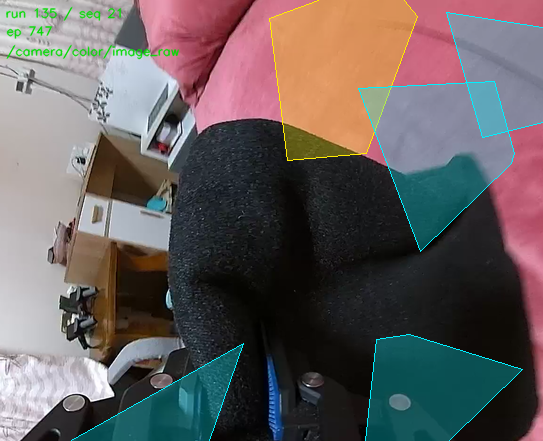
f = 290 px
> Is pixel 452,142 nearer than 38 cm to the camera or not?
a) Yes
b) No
a)
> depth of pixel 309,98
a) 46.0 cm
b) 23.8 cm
a)
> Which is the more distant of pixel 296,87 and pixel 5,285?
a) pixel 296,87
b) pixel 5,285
b)
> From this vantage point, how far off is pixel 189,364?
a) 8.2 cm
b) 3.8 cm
a)
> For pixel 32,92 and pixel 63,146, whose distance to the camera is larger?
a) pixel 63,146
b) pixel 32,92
a)
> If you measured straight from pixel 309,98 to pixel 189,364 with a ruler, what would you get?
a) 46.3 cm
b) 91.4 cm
a)
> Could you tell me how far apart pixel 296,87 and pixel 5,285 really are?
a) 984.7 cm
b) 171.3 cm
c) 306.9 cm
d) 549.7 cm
b)
